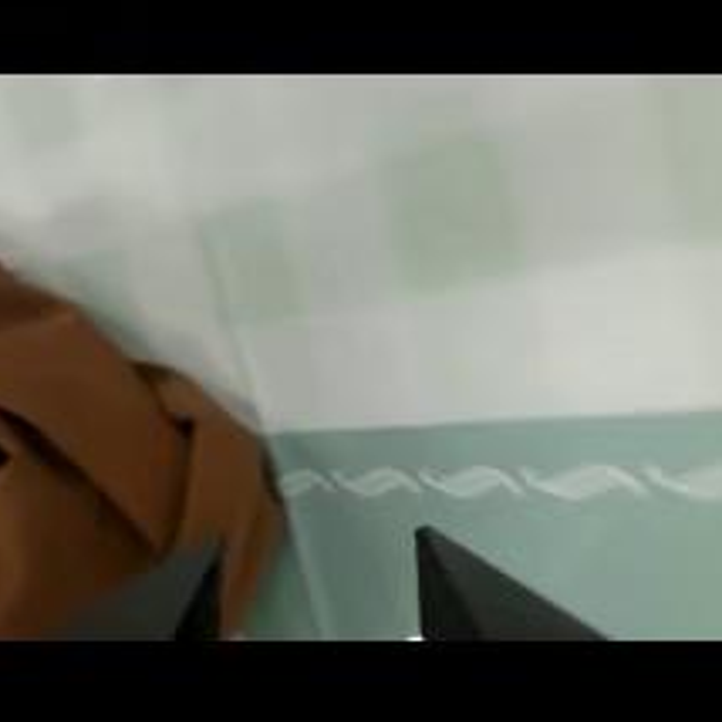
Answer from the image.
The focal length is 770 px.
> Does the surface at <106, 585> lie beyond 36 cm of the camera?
nope
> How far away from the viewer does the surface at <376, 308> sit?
25.2 cm
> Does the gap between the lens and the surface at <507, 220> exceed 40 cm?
nope
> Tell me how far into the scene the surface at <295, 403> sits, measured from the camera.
28.1 cm
